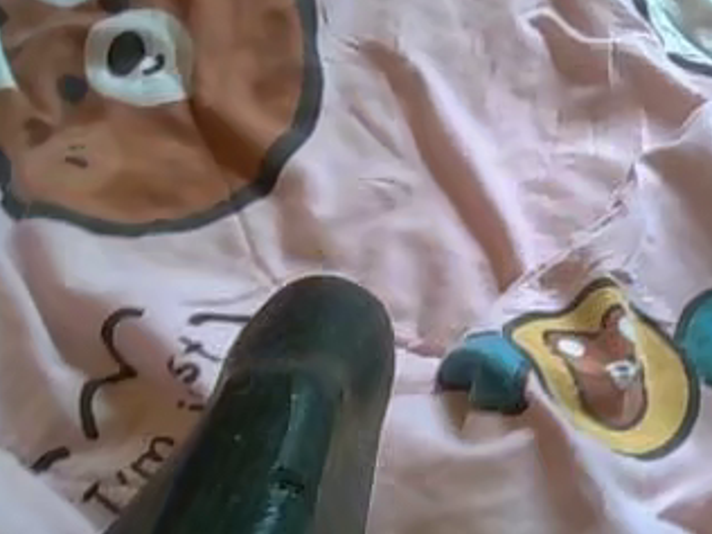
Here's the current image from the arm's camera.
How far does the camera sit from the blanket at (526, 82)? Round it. Roughly 43 centimeters.
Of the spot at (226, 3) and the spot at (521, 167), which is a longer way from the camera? The spot at (226, 3) is the more distant one.
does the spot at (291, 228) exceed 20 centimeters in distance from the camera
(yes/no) yes
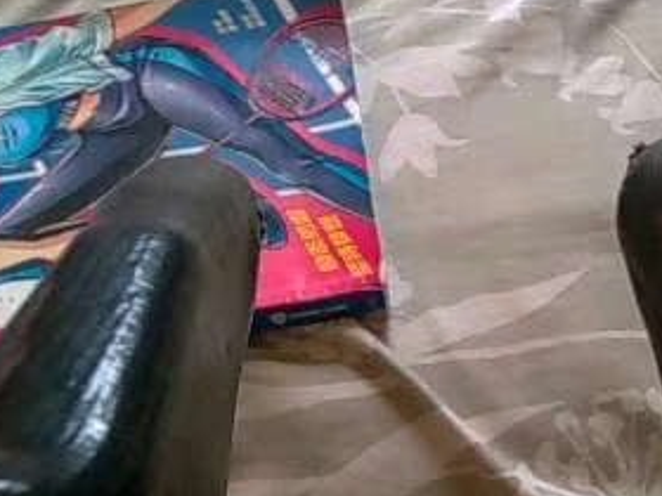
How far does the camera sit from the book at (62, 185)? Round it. Roughly 34 centimeters.
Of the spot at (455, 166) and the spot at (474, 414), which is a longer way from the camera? The spot at (455, 166) is the more distant one.
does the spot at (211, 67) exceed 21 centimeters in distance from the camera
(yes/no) yes
